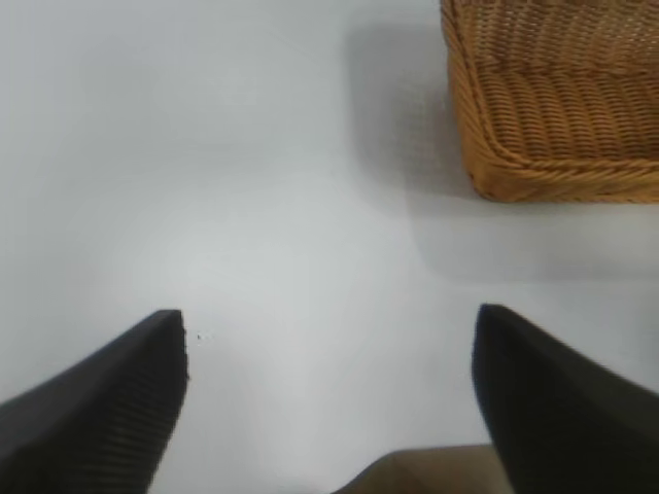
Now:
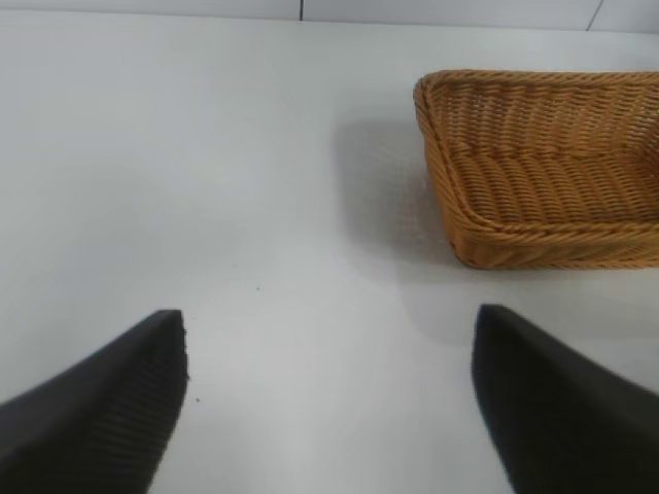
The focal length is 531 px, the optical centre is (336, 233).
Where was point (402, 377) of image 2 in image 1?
[409, 316]
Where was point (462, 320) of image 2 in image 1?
[476, 257]
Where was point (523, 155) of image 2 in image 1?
[556, 72]
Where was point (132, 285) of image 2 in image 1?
[125, 211]
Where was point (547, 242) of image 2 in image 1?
[579, 180]
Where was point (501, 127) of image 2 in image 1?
[535, 38]
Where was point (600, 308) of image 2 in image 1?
[624, 246]
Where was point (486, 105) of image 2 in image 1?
[521, 12]
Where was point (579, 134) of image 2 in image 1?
[621, 48]
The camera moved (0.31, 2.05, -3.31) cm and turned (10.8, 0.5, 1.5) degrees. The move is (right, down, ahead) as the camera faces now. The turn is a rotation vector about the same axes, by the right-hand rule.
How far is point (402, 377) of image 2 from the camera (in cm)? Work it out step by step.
In image 1: (409, 316)
Lens distortion: small
Without the rotation = (409, 316) rotated by (-10.8, -0.5, -1.5) degrees = (411, 421)
Parallax in y = 421 - 377 = 44 px
Pixels from centre = 421 - 233 = 188 px
Depth = (focal length * move down - pixels from centre * move ahead) / parallax = (531 * 2.05 - 188 * (-3.31)) / 44 = (1088.55 - (-622.28)) / 44 = 1710.83 / 44 = 38.9 cm
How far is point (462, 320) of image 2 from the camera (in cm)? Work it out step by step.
In image 1: (476, 257)
Lens distortion: small
Without the rotation = (476, 257) rotated by (-10.8, -0.5, -1.5) degrees = (477, 355)
Parallax in y = 355 - 320 = 35 px
Pixels from centre = 355 - 233 = 122 px
Depth = (focal length * move down - pixels from centre * move ahead) / parallax = (531 * 2.05 - 122 * (-3.31)) / 35 = (1088.55 - (-403.82)) / 35 = 1492.37 / 35 = 42.6 cm
